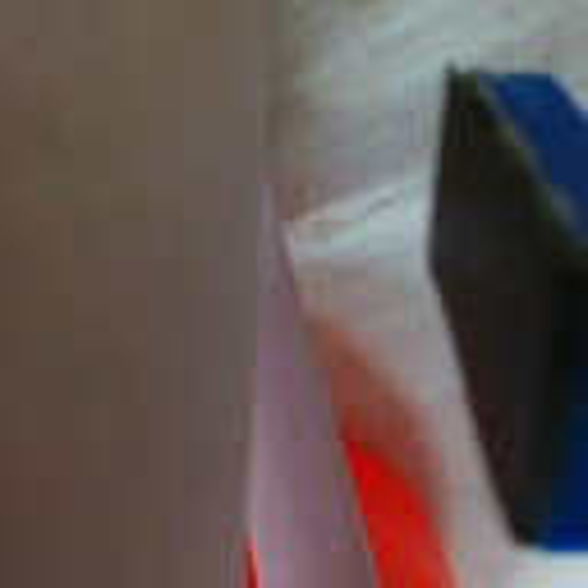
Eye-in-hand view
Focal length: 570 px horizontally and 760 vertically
distance from camera to the surface at column 314, row 310?
Answer: 11.2 centimetres
Estimate the camera's range to the surface at column 328, row 360.
Answer: 11.7 centimetres
So how far is the surface at column 282, row 163 from the surface at column 314, row 310?
Answer: 2.4 centimetres
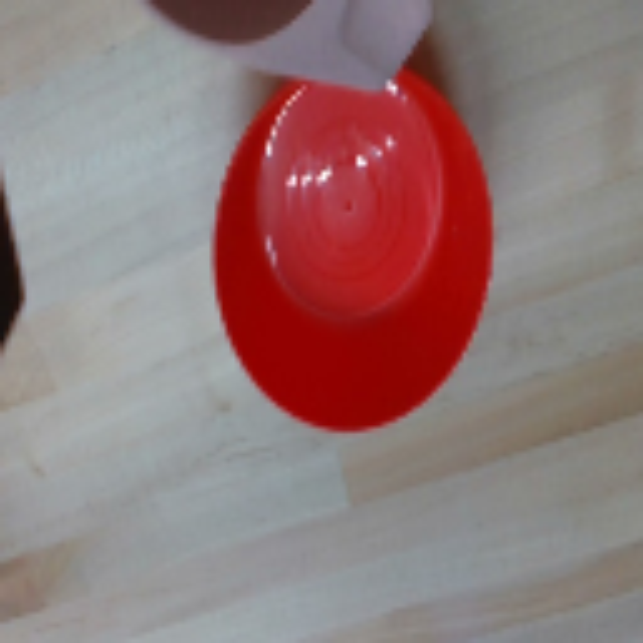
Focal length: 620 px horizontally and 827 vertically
distance from camera to the mug at column 354, row 32?
Answer: 17.1 centimetres
Estimate the camera's range to the surface at column 595, row 560.
Answer: 36.9 centimetres
So how far is the red bowl at column 354, row 248 from the mug at column 354, row 32?
Answer: 12.7 centimetres
